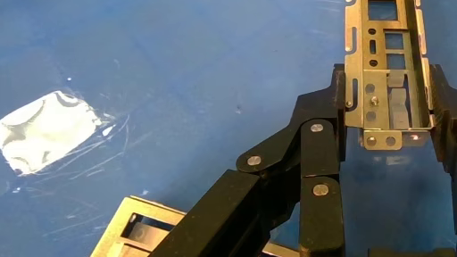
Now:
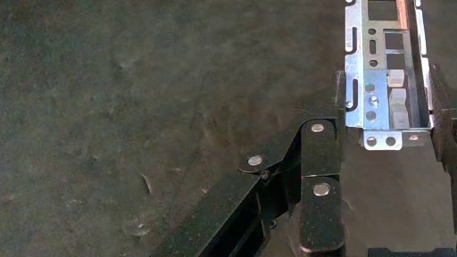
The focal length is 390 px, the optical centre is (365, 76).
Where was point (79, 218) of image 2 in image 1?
out of view
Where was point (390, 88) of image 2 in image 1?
moved
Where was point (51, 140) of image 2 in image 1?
out of view
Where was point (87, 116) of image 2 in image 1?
out of view
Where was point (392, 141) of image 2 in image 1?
moved
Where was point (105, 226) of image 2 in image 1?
out of view
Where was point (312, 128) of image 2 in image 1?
on the gripper
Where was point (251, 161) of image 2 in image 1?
on the gripper
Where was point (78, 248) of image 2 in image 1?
out of view
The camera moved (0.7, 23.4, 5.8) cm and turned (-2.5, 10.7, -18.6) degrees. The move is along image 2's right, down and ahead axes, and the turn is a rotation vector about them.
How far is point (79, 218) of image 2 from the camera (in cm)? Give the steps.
Match in image 1: out of view, so can't triangulate
Depth by eye: about 16.2 cm
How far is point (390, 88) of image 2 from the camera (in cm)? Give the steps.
Match in image 1: it moved, so can't triangulate
Depth by eye: about 16.5 cm
